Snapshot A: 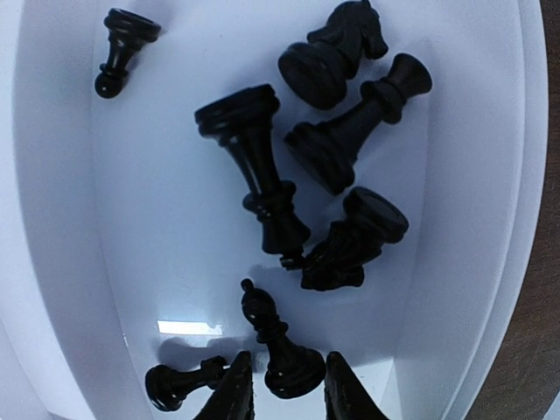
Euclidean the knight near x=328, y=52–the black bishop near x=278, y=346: 8.2 cm
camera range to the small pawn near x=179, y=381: 8.5 cm
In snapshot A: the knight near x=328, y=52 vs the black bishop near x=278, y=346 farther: the black bishop
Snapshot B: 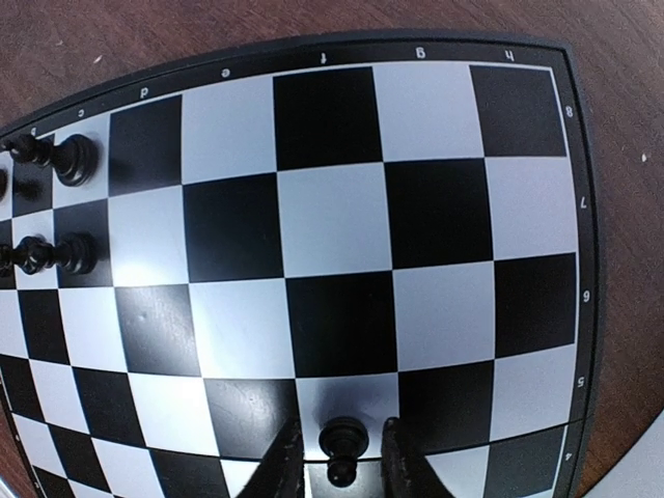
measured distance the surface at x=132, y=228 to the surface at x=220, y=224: 3.4 cm
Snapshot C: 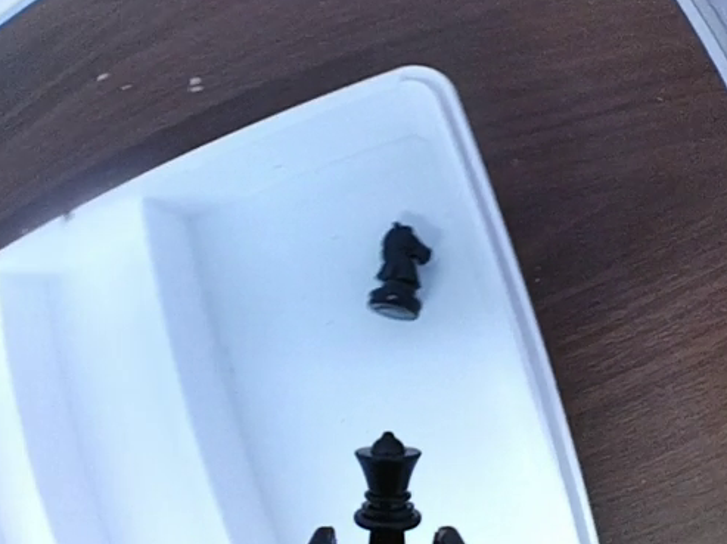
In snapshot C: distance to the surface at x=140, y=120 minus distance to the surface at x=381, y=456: 12.2 cm
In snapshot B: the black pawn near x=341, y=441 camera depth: 9.4 cm
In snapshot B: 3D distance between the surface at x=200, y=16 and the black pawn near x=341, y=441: 16.8 cm
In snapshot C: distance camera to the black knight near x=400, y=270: 16.4 cm
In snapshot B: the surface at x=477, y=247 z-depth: 10.0 cm
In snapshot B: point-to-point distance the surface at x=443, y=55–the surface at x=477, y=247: 6.2 cm
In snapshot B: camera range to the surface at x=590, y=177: 9.7 cm
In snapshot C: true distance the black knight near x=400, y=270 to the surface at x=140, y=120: 13.9 cm
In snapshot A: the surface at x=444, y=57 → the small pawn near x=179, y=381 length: 12.7 cm
